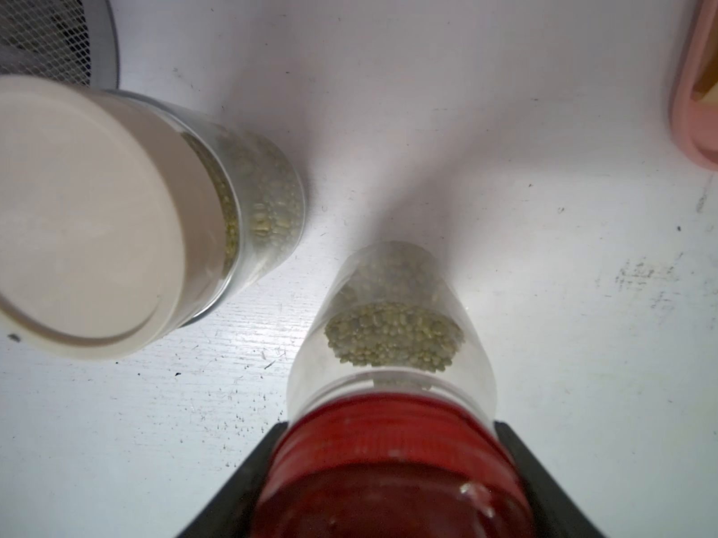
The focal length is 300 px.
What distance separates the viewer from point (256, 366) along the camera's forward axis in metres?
0.243

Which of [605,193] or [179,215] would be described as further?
[605,193]

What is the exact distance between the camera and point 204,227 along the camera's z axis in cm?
10.1

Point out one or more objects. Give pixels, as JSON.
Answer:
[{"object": "red-lidded jar", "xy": [389, 488]}]

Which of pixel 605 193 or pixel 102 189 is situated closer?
pixel 102 189

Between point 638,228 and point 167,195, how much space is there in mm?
245

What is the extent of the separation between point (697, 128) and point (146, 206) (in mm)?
257

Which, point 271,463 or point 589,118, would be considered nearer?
point 271,463

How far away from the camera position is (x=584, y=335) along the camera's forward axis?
0.196 meters

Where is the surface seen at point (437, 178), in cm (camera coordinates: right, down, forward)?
(5.1, -5.3, 18.6)

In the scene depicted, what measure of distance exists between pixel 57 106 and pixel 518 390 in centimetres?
26.7

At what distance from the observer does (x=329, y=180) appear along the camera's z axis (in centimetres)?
19.7

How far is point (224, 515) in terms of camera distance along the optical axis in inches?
2.59

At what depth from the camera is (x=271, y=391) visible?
24.6 cm

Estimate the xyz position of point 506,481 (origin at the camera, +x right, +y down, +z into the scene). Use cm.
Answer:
(3.0, 4.0, 5.9)

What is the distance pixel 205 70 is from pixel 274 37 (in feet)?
0.155

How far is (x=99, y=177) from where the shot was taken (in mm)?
94

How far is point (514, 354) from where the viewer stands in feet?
0.680
